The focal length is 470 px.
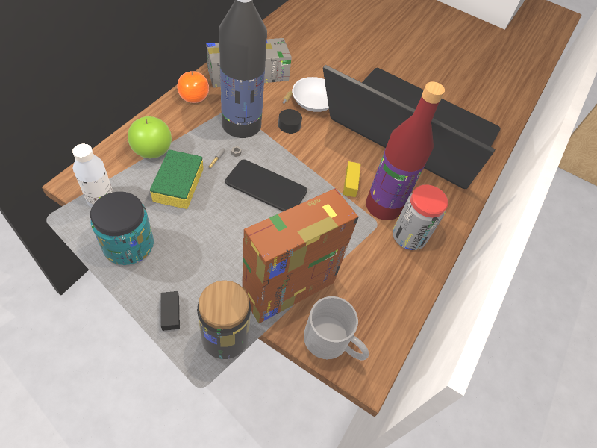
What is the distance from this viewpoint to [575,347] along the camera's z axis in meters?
1.695

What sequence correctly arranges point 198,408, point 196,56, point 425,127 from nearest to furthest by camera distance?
1. point 425,127
2. point 198,408
3. point 196,56

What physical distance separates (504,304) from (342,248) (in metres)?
1.265

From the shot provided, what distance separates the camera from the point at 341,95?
94.5 cm

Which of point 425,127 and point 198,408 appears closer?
point 425,127

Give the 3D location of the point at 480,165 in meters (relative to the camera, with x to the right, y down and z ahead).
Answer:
(0.337, -0.109, 0.874)

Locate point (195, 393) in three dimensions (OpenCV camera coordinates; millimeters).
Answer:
(-318, 526, 1460)

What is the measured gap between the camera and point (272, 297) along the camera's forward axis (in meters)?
0.735

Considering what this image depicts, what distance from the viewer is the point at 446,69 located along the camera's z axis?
4.110 ft

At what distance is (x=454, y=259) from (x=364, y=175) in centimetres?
25.5

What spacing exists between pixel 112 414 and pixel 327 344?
3.225 ft

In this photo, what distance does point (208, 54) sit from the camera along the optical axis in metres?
1.082

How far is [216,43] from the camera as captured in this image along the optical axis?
1.093m

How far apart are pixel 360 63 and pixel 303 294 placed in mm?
697

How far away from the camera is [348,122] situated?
3.462 feet

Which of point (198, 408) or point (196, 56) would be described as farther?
point (196, 56)

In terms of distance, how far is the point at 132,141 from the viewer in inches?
36.07

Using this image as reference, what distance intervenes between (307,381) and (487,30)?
47.45 inches

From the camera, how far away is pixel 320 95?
1131mm

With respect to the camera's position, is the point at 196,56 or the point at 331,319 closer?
the point at 331,319

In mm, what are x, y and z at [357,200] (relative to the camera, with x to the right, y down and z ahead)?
(122, -48, 967)

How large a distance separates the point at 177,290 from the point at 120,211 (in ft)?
0.537

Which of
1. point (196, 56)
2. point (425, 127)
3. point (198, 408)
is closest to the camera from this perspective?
point (425, 127)
